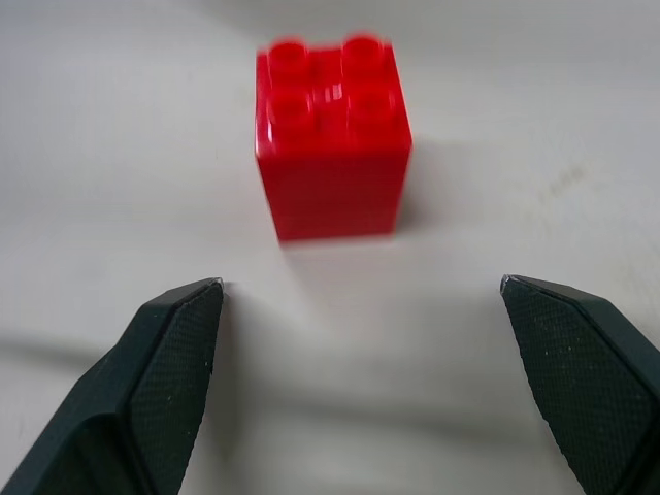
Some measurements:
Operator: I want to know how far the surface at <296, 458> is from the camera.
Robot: The surface at <296, 458> sits about 8.3 centimeters away.
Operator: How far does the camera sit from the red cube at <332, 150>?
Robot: Somewhere near 8.0 centimeters.
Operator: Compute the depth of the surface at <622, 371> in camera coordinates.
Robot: Roughly 6.2 centimeters from the viewpoint.
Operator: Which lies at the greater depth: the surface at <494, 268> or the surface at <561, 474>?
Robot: The surface at <494, 268> sits farther back.
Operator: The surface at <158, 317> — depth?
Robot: Around 7.1 centimeters.
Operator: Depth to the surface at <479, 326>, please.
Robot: Somewhere near 9.6 centimeters.
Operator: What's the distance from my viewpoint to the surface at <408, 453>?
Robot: Close to 8.3 centimeters.
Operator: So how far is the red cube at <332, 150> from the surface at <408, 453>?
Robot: Around 6.3 centimeters, point to point.
